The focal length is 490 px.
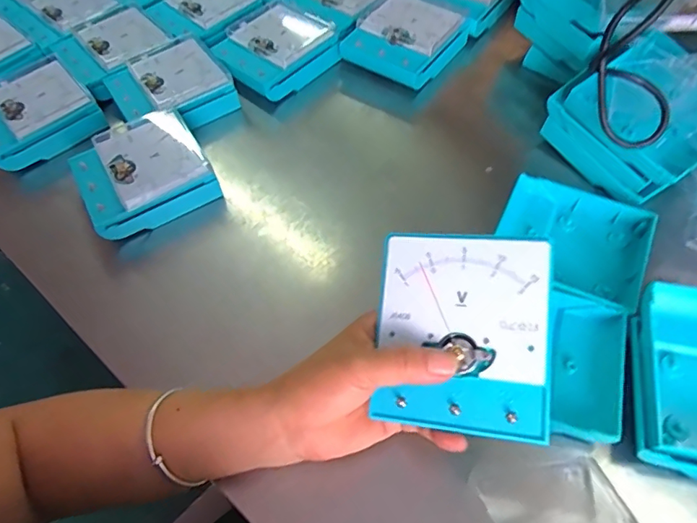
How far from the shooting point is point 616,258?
0.423m

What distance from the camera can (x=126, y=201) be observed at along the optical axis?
425mm

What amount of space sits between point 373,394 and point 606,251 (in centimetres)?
26.0

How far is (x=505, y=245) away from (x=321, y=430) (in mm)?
153

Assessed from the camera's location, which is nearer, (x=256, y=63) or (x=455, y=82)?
(x=256, y=63)

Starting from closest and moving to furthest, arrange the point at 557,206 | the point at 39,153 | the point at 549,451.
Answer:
the point at 549,451
the point at 557,206
the point at 39,153

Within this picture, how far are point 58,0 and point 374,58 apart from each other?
0.418 metres

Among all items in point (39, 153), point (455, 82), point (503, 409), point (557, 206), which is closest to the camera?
point (503, 409)

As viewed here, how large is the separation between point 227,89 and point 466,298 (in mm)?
356

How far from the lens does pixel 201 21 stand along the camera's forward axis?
564mm

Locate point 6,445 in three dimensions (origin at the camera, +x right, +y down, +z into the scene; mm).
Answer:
(-212, 114, 299)

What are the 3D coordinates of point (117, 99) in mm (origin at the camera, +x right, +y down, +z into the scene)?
(-250, -175, 525)

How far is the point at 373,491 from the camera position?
0.349 meters

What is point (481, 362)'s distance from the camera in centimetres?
28.1

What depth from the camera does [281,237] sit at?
1.448 feet

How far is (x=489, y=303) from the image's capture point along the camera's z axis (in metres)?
0.286

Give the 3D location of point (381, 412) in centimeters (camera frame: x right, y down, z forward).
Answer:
(1.9, 8.9, 29.2)

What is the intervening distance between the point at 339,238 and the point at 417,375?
7.61 inches

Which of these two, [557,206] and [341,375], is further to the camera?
[557,206]

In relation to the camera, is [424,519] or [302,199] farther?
[302,199]

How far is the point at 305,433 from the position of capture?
0.291 metres

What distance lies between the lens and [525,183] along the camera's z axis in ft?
1.468

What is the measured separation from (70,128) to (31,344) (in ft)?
3.245
